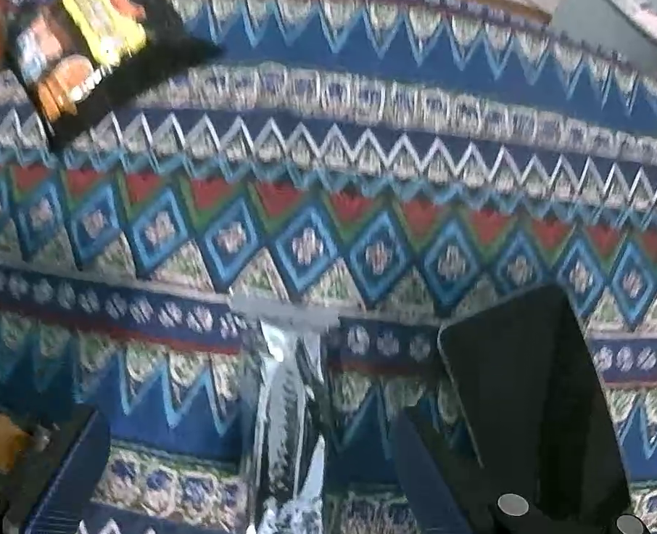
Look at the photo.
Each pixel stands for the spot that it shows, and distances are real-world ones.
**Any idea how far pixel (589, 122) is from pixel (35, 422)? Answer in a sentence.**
distance from pixel (589, 122) to pixel (35, 422) is roughly 34.7cm

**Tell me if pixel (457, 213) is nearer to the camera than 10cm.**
nope

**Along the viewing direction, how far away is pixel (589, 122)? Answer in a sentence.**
The distance from the camera to pixel (589, 122) is 23.1cm.

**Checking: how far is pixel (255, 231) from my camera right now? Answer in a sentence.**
The camera sees pixel (255, 231) at a depth of 21.3cm.

